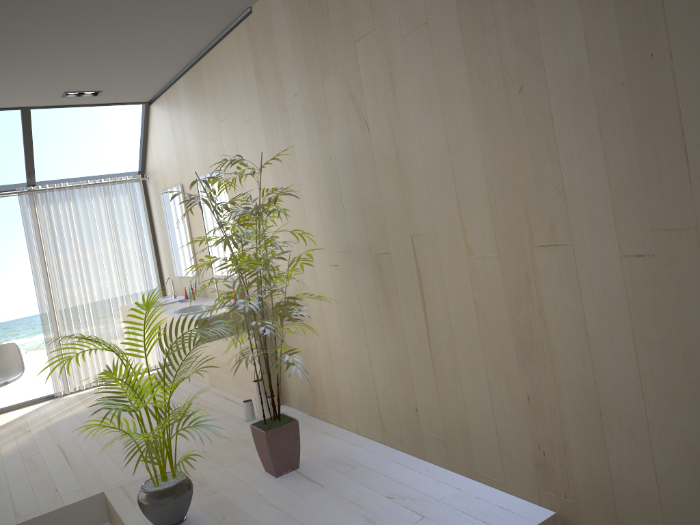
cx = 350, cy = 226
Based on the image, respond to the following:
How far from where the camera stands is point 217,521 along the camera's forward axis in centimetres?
286

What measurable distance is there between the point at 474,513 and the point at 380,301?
113 cm

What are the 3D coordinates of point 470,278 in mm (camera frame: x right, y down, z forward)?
(527, 229, 2641)

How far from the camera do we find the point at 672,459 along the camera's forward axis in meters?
1.99

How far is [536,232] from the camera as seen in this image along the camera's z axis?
230cm

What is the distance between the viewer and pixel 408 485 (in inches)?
113

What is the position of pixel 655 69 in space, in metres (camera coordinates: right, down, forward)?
(0.93, -0.48, 1.83)

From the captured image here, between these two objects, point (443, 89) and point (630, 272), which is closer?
point (630, 272)

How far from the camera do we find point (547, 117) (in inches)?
86.0

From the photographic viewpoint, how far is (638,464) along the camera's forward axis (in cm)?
210

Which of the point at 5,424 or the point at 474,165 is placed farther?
the point at 5,424

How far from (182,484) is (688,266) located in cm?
237

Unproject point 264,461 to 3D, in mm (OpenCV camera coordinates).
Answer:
(-468, 1284, 3298)

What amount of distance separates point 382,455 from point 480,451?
704 mm

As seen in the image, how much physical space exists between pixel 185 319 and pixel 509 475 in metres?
1.70

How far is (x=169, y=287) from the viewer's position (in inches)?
256

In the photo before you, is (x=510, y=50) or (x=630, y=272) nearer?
(x=630, y=272)

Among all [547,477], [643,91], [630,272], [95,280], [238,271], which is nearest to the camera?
[643,91]

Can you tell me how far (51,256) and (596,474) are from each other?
5402mm

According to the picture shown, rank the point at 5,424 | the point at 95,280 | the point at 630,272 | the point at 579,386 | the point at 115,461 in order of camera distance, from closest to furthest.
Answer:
the point at 630,272
the point at 579,386
the point at 115,461
the point at 5,424
the point at 95,280

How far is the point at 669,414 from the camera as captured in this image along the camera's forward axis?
197 centimetres

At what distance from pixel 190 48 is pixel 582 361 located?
11.9ft

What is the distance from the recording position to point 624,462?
7.02 ft
